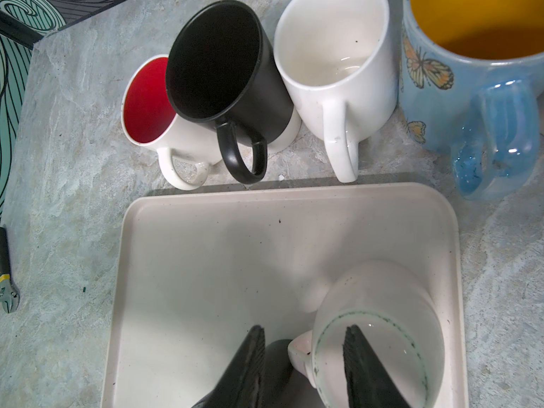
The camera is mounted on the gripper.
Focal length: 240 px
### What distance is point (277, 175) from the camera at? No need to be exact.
About 0.26 m.

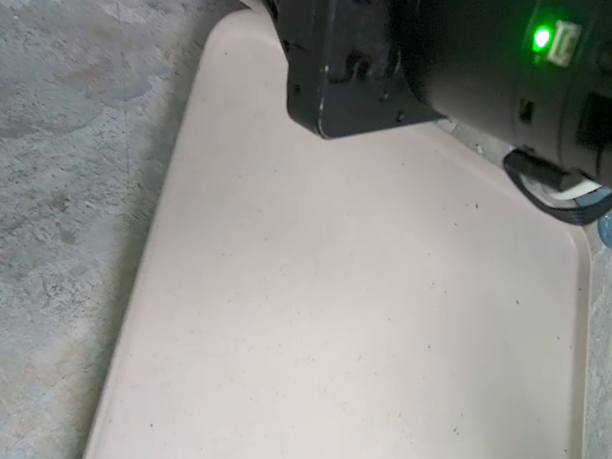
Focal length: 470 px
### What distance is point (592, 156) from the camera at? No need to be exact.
About 0.09 m.

